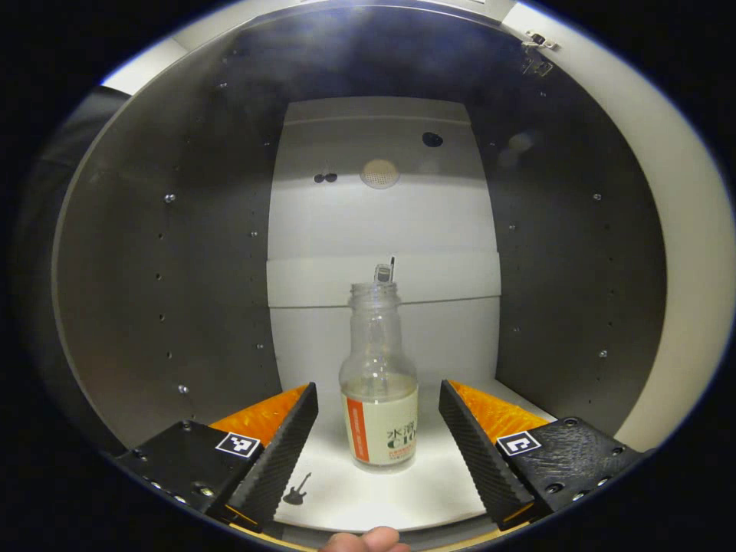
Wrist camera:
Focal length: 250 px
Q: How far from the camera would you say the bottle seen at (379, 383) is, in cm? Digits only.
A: 14.7
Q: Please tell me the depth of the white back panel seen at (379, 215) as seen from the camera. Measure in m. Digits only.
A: 0.327
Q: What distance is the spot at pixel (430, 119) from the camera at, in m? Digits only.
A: 0.341
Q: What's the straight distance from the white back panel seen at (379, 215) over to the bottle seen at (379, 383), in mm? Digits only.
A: 252
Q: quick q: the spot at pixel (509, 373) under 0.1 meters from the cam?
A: No.
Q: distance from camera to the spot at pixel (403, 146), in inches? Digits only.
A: 13.2
